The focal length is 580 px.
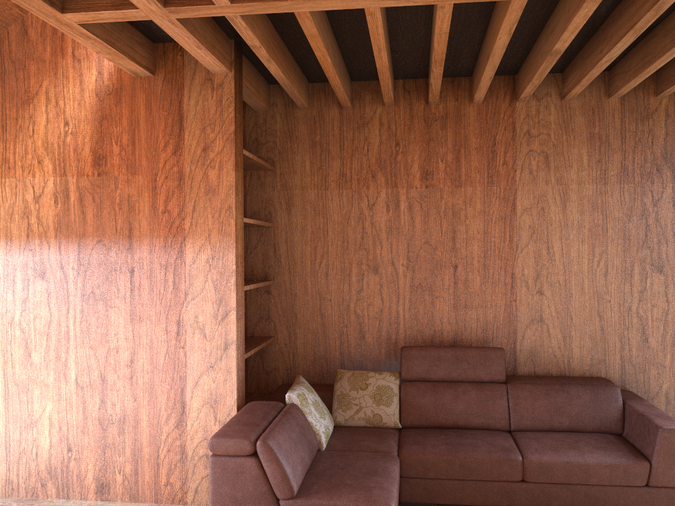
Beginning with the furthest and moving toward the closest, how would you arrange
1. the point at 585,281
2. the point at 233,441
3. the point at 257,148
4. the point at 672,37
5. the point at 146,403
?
the point at 257,148
the point at 585,281
the point at 146,403
the point at 672,37
the point at 233,441

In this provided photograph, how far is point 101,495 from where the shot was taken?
3173 millimetres

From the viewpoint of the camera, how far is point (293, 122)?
389 centimetres

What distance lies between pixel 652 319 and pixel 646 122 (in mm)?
1225

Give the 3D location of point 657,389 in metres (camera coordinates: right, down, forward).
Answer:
(1.93, 0.83, 3.64)

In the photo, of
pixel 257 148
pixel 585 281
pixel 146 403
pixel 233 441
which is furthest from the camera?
pixel 257 148

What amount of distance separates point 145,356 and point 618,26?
2.85m

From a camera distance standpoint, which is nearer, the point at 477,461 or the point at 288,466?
the point at 288,466

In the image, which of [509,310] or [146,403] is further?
[509,310]

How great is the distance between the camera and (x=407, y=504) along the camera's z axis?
305 cm

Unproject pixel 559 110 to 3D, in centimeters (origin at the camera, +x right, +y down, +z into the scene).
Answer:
(134, -92, 369)

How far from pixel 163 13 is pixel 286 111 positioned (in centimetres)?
162

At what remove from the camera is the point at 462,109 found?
376cm

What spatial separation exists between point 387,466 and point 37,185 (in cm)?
239

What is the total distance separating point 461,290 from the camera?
148 inches

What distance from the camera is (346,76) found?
355 centimetres

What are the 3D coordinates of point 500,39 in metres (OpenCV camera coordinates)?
(0.69, -0.97, 2.61)

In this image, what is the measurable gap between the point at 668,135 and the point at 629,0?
1.38 m

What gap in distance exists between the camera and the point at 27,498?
10.6ft

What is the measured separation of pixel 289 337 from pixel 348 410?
70cm

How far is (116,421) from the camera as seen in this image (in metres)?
3.16

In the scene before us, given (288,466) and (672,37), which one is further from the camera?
(672,37)

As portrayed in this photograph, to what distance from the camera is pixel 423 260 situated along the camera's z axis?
12.5 ft
